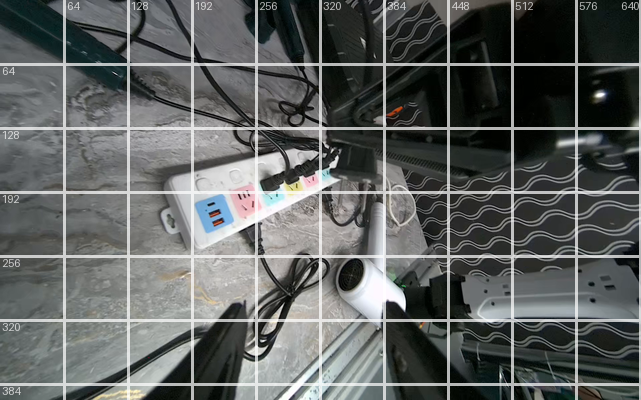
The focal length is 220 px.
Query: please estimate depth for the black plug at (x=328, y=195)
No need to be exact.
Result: around 41 cm
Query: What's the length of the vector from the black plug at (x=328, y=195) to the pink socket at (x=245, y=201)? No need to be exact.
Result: around 17 cm
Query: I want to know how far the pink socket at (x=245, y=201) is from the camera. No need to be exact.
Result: around 28 cm
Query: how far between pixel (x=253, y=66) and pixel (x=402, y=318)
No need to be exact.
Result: around 42 cm
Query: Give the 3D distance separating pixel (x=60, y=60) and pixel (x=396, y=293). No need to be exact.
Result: around 51 cm
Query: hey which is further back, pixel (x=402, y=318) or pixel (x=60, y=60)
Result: pixel (x=60, y=60)
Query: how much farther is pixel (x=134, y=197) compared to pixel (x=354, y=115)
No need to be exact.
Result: around 12 cm
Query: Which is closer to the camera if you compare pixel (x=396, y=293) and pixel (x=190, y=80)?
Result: pixel (x=190, y=80)
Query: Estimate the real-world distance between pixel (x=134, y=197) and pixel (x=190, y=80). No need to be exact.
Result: around 17 cm
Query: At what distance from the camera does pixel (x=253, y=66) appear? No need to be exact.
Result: around 39 cm
